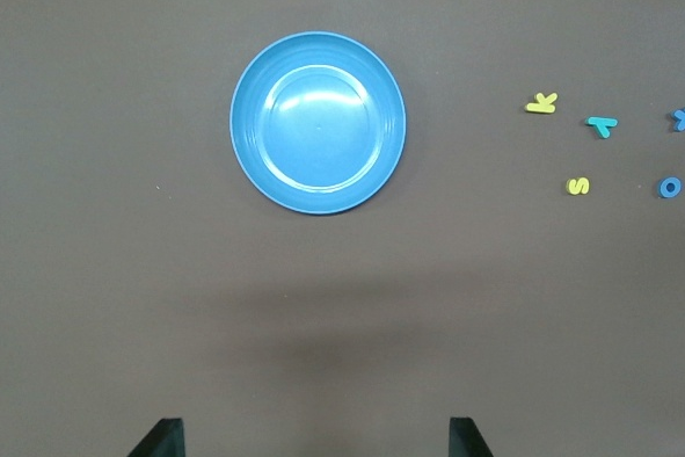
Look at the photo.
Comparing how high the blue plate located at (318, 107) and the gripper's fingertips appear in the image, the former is higher.
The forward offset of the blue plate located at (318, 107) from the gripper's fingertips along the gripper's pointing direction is 37 centimetres.
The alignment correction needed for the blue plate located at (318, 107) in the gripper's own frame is 2 centimetres left and 20 centimetres up.
